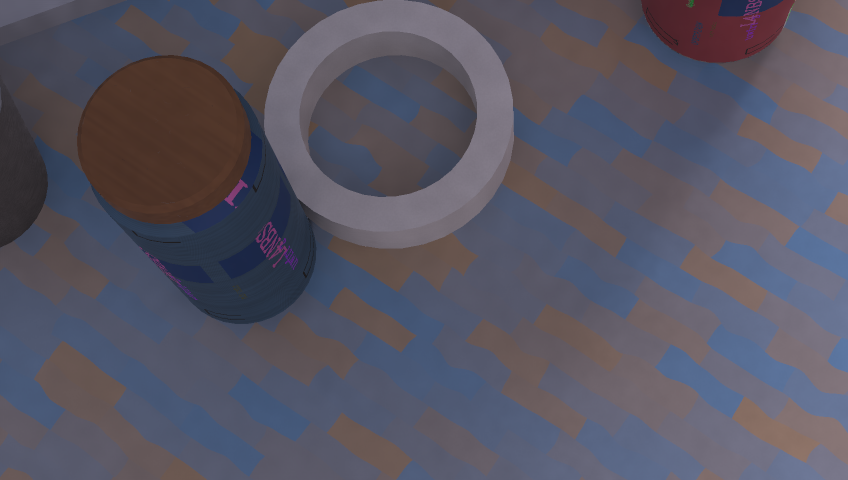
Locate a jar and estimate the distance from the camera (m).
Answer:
(197, 187), 0.435 m

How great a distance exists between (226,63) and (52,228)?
10.7 cm

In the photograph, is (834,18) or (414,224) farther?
(834,18)

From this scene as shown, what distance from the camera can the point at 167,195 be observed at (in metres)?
0.435

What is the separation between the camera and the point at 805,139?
578 mm

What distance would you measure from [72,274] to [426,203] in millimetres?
159

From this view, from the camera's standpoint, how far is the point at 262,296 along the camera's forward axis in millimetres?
538

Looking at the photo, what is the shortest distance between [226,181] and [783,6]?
25.3 centimetres

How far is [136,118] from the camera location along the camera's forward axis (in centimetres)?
44.4

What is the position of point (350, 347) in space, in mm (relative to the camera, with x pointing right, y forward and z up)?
(-31, 566, -45)

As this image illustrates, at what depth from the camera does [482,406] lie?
1.818ft

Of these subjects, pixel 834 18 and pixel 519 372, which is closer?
pixel 519 372

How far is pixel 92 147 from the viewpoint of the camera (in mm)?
442

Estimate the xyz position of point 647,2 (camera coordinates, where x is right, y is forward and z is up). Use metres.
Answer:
(0.097, 0.584, 0.103)

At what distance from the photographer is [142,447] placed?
56.0cm

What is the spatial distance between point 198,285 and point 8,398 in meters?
0.120

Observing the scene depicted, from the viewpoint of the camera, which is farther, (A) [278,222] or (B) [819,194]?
(B) [819,194]

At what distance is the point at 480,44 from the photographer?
22.72 inches
